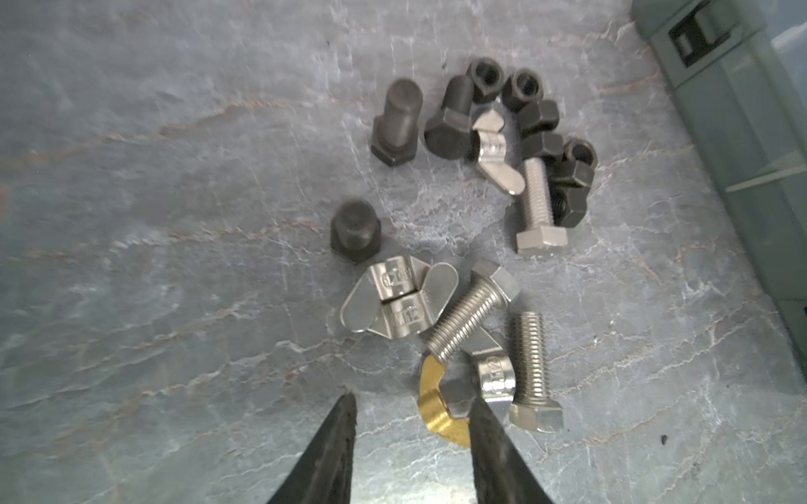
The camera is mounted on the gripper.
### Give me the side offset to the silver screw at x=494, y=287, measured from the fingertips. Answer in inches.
My estimate is 1.6 inches right.

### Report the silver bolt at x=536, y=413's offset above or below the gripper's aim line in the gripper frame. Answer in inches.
Go 1.2 inches down.

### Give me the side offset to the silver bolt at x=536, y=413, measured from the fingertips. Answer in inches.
My estimate is 2.2 inches right.

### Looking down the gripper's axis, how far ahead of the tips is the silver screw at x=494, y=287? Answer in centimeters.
Around 4.9 centimeters to go.

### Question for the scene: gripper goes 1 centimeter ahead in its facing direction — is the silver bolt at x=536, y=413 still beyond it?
Yep.

